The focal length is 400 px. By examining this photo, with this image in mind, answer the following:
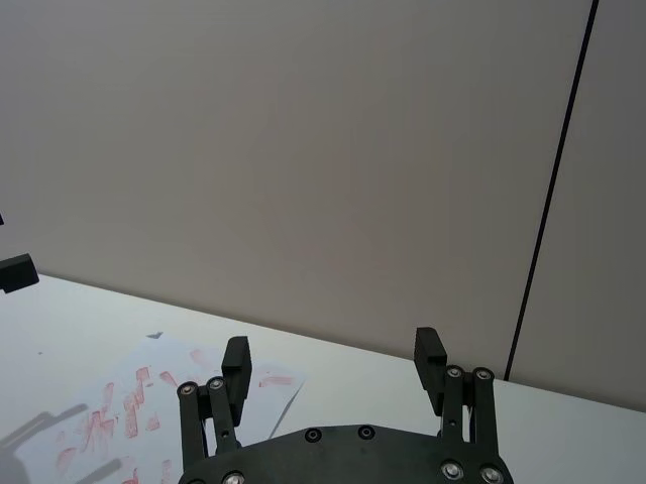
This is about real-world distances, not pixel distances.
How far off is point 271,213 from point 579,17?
1.057ft

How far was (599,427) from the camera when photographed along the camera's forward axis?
0.374m

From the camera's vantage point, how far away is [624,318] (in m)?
0.366

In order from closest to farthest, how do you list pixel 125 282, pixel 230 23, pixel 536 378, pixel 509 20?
1. pixel 509 20
2. pixel 230 23
3. pixel 536 378
4. pixel 125 282

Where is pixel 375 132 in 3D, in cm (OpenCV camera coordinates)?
(5.3, -10.3, 37.4)

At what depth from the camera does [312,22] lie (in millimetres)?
351

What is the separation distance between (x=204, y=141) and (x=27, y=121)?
26.7cm

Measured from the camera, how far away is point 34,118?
1.659 ft

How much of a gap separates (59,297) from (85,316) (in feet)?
0.236

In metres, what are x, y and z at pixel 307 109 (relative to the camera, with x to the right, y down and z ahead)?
(-0.012, -0.129, 0.386)

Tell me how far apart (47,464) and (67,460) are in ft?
0.046

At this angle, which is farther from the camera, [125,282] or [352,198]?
[125,282]

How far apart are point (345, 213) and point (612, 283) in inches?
10.04

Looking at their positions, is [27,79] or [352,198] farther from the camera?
[27,79]

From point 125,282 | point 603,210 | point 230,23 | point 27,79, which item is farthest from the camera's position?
point 125,282

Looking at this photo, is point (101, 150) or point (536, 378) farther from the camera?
point (101, 150)

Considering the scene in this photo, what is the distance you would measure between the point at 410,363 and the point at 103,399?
32.6 centimetres

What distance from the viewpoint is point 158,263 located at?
0.542 m

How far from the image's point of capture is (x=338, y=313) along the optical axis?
47.8 centimetres

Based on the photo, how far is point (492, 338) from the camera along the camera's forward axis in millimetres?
423

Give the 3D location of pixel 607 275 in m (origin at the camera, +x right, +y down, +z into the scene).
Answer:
(0.259, 0.030, 0.355)

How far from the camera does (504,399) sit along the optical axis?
1.326 feet

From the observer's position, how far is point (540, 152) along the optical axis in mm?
334
